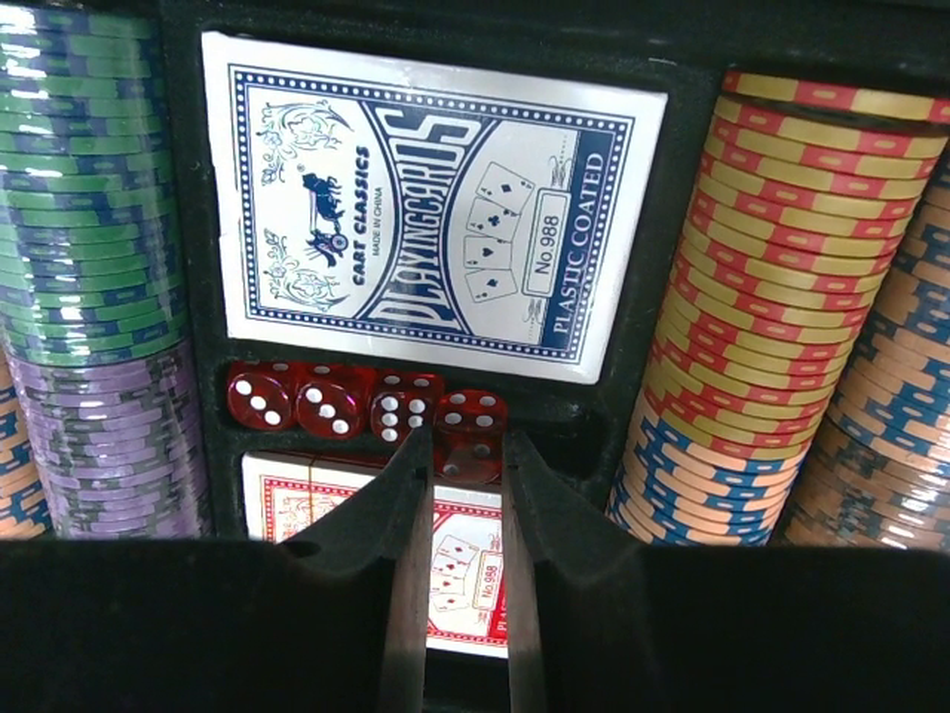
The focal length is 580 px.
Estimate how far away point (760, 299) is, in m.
0.109
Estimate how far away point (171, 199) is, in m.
0.125
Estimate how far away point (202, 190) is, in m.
0.126
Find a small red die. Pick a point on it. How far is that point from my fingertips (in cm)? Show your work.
Where the fingertips would meet: at (469, 440), depth ≈ 14.9 cm
Small red die: at (334, 392), depth ≈ 14.7 cm
Ahead = object depth - fingertip depth = 14.7 - 14.9 = -0.2 cm
Right of the fingertips ≈ -3.4 cm
Down from the fingertips ≈ -1.2 cm
Straight-line distance = √(ahead² + right² + down²) = √((-0.2)² + (-3.4)² + (-1.2)²) = 3.6 cm
